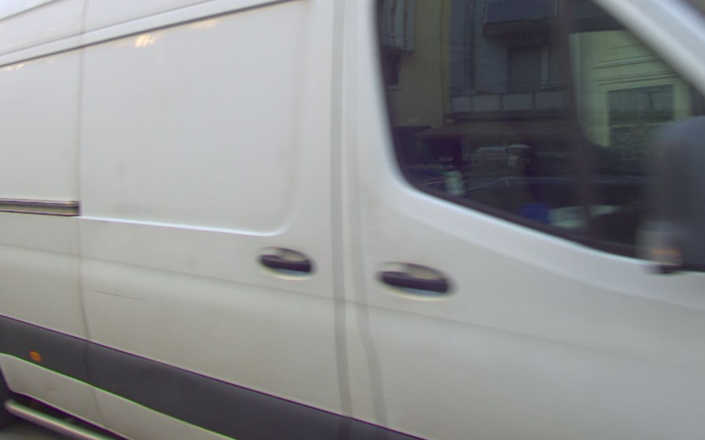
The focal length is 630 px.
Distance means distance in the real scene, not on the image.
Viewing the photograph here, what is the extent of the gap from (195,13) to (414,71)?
870 millimetres

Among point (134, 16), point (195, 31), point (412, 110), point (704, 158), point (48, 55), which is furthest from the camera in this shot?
point (48, 55)

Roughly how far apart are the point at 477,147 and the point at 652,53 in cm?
48

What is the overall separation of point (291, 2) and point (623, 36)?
41.1 inches

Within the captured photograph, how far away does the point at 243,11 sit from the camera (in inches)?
86.5

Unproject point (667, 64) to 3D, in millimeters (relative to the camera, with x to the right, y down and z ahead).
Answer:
(711, -342, 1419)

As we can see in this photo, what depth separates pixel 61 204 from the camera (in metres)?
2.90

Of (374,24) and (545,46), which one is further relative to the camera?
(374,24)

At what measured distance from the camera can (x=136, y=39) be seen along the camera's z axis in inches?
90.6

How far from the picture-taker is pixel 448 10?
1.68 m

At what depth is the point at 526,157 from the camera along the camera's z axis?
61.4 inches

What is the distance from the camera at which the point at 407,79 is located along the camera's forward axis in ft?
5.75

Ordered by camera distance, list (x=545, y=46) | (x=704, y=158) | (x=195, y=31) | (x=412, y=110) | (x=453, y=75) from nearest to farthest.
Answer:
(x=704, y=158) < (x=545, y=46) < (x=453, y=75) < (x=412, y=110) < (x=195, y=31)

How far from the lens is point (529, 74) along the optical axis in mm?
1637

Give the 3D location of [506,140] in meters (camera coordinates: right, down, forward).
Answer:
(0.42, -0.21, 1.72)

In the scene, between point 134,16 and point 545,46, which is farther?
point 134,16

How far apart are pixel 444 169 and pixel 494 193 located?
7.8 inches

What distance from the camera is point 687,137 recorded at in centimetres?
140

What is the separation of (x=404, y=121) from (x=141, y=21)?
1.11 metres

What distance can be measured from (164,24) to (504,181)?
5.05 ft

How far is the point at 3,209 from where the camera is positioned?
319 cm

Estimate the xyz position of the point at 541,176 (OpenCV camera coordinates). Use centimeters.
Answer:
(50, -11, 170)

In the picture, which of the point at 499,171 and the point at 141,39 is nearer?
the point at 499,171
